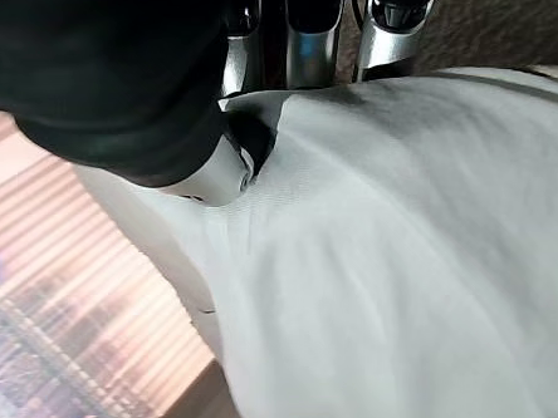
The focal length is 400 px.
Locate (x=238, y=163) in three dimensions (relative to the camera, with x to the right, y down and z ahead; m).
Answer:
(-0.011, -0.012, 0.101)

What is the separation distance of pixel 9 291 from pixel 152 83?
1.14m

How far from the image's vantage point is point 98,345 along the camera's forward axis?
1076 mm

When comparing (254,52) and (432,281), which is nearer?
(432,281)

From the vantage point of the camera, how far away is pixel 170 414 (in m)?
1.10

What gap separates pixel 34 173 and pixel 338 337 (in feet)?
3.63

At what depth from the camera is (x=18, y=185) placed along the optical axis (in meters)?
0.97

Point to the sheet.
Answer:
(431, 270)

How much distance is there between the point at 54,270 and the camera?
1031 mm

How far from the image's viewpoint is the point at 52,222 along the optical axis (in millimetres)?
1028

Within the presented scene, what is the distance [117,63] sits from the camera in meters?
0.06

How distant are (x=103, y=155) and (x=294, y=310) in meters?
0.07

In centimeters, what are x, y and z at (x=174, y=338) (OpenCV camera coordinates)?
(-32.1, 39.6, 118.7)

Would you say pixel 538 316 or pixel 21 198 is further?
pixel 21 198

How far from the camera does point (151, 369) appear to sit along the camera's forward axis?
3.739 feet

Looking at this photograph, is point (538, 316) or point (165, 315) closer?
point (538, 316)

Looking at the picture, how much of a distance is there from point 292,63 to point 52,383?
1.17m

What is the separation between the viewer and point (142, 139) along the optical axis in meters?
0.07
